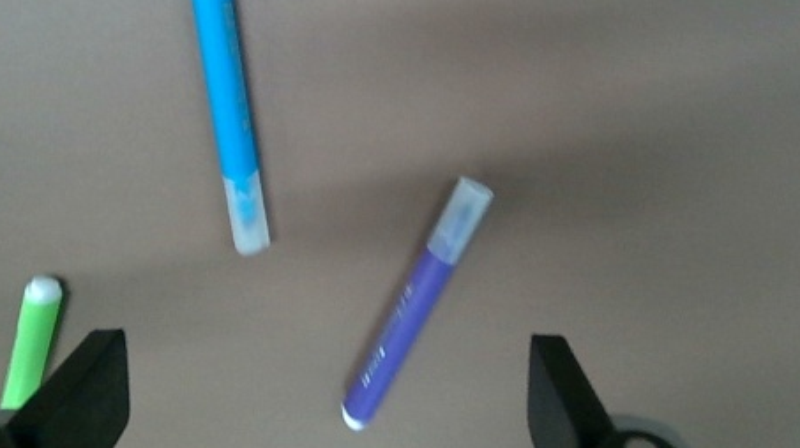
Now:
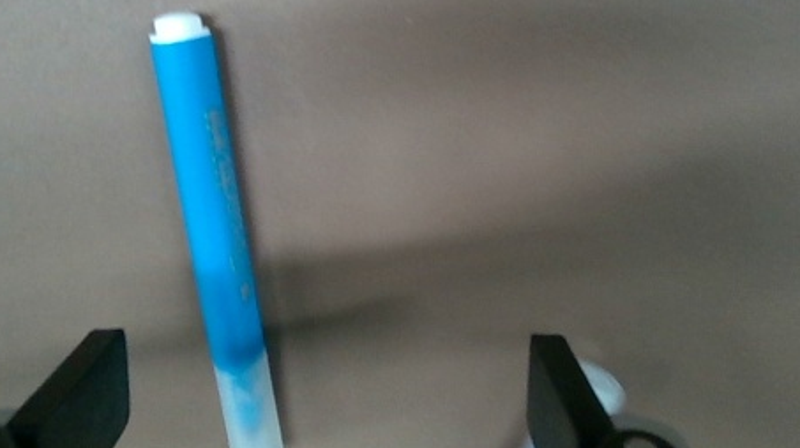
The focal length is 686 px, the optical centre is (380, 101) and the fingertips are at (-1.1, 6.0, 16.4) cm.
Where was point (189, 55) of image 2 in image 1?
out of view
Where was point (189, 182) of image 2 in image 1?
[210, 50]
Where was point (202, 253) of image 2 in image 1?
[217, 97]
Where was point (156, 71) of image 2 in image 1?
out of view
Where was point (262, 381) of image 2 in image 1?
[255, 189]
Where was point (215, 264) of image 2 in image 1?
[225, 105]
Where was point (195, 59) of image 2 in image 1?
out of view
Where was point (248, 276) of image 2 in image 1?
[247, 116]
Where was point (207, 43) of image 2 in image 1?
out of view
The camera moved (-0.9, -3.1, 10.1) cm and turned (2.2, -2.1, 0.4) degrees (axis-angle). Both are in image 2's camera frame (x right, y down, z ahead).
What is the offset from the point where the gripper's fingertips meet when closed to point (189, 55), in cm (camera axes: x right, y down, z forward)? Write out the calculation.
In image 1: out of view, so can't triangulate
Estimated depth ≈ 17.5 cm
Right of the camera = (x - centre x) · depth / focal length = (189 - 380) · 17.5 / 686 = -4.9 cm
Down from the camera = (y - centre y) · depth / focal length = (55 - 101) · 17.5 / 686 = -1.2 cm
Offset = (right, down, depth) - fingertips = (-4.9, -1.2, 17.5) - (-1.1, 6.0, 16.4) = (-3.8, -7.2, 1.1) cm
Between the fingers? no
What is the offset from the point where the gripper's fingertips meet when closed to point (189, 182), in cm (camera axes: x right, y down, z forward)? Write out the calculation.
In image 1: (210, 50)
Lens distortion: small
Corrected for the turn = (210, 50) rotated by (-2.2, 2.1, -0.4) degrees = (237, 78)
Parallax in y = 78 - 182 = -104 px
Pixels from centre = 78 - 101 = -23 px
Depth = (focal length · move down - pixels from centre · move ahead) / parallax = (686 · (-3.1) - (-23) · 10.1) / (-104) = (-2126.6 - (-232.3)) / (-104) = -1894.3 / (-104) = 18.2 cm
Right of the camera = (x - centre x) · depth / focal length = (189 - 380) · 18.2 / 686 = -5.1 cm
Down from the camera = (y - centre y) · depth / focal length = (182 - 101) · 18.2 / 686 = 2.1 cm
Offset = (right, down, depth) - fingertips = (-5.1, 2.1, 18.2) - (-1.1, 6.0, 16.4) = (-4.0, -3.9, 1.8) cm
Between the fingers? no
